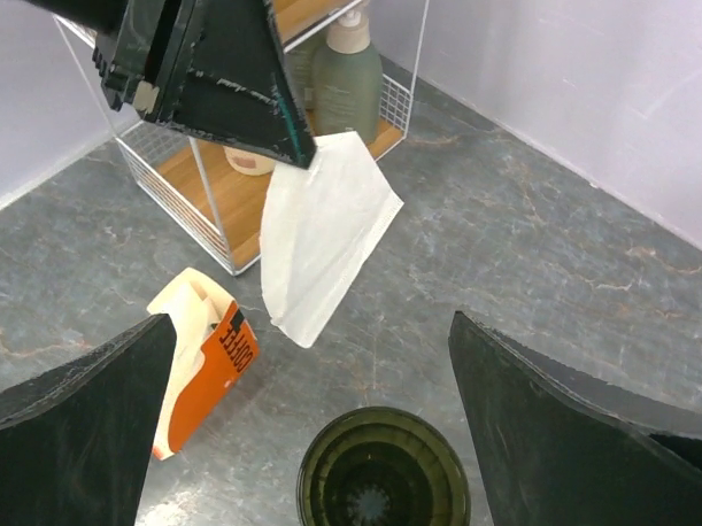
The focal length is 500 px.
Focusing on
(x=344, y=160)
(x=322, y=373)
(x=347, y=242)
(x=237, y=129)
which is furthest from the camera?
(x=322, y=373)

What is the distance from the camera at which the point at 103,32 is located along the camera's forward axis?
0.558 ft

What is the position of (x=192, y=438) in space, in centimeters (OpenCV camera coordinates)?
(-15.5, 17.2, 47.2)

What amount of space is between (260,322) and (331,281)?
0.880 ft

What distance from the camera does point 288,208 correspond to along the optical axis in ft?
0.81

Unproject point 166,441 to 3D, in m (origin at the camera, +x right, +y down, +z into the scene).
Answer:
(-0.169, 0.163, 0.438)

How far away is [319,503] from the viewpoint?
12.48 inches

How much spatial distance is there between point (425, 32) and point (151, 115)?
0.60m

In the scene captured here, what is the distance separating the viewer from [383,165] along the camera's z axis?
0.66 m

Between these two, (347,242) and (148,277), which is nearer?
(347,242)

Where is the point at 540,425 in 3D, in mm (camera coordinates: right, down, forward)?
(35, 30, 93)

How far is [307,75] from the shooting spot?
61.3 cm

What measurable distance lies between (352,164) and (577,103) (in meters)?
0.47

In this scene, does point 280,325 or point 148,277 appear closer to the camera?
point 280,325

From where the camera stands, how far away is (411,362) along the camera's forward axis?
0.52 metres

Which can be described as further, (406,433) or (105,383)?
(406,433)

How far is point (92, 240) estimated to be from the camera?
577mm

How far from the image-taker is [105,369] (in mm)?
98

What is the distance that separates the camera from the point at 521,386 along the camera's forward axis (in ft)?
0.33

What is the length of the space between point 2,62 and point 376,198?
534 mm

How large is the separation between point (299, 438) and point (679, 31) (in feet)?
1.76

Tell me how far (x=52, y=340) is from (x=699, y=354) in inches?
27.32

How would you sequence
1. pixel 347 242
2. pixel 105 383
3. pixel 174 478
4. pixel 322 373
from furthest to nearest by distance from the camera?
1. pixel 322 373
2. pixel 174 478
3. pixel 347 242
4. pixel 105 383
